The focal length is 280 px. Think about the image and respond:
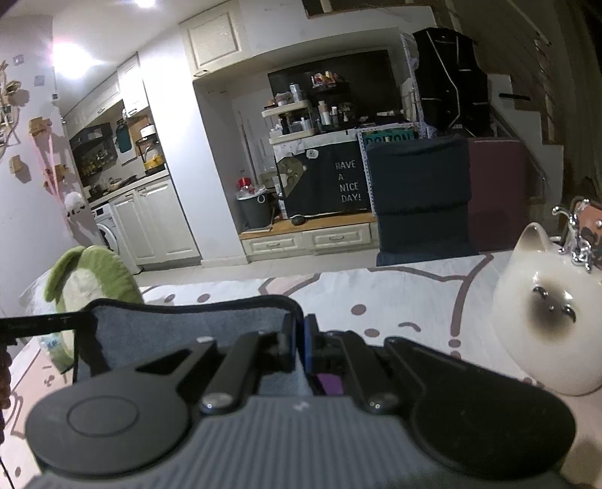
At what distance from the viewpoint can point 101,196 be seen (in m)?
2.281

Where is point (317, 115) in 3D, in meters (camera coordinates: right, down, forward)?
(0.115, -0.952, 1.733)

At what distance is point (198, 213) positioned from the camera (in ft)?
6.821

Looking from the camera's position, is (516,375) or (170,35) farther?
(170,35)

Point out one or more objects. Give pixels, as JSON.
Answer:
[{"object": "white ceramic cat", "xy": [549, 320]}]

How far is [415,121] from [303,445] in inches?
74.55

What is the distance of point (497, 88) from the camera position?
3.852ft

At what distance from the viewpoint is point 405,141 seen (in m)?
0.852

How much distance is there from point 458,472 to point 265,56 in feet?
6.510

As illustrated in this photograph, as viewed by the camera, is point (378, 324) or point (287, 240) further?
point (287, 240)

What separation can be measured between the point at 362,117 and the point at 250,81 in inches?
36.80

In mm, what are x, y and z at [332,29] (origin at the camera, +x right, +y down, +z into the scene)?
(191, -1334, 1249)

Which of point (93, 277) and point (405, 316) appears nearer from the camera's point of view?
point (405, 316)

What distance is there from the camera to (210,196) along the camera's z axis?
6.527 feet

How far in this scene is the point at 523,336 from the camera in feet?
0.583

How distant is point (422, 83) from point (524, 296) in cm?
160.8

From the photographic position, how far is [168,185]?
2.019m

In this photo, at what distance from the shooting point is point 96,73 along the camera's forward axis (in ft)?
5.029
